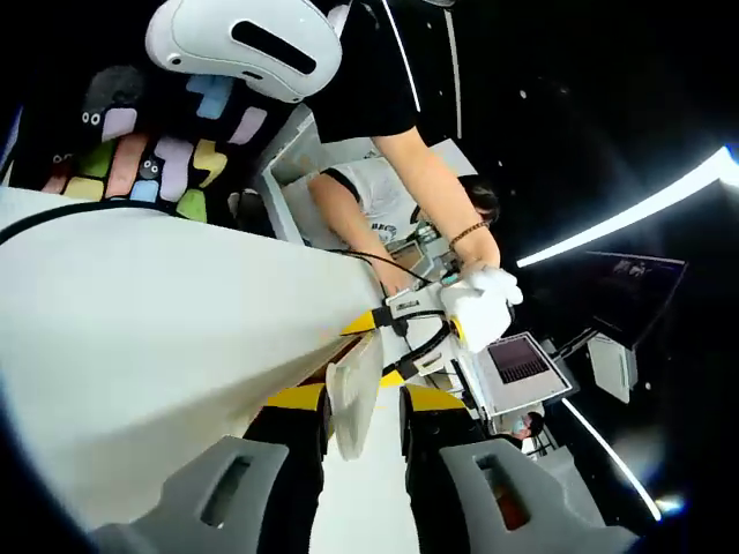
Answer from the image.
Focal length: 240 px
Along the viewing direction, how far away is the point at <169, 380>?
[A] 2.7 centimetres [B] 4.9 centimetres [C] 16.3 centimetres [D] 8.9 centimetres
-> [D]
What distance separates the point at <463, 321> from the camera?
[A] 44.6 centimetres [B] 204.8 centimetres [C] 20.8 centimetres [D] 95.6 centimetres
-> [C]
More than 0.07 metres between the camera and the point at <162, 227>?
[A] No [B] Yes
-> [B]
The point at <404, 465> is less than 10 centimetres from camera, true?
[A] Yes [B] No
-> [B]
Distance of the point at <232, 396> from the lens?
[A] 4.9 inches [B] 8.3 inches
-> [A]
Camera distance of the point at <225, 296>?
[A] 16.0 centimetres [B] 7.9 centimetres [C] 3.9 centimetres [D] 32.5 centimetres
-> [A]
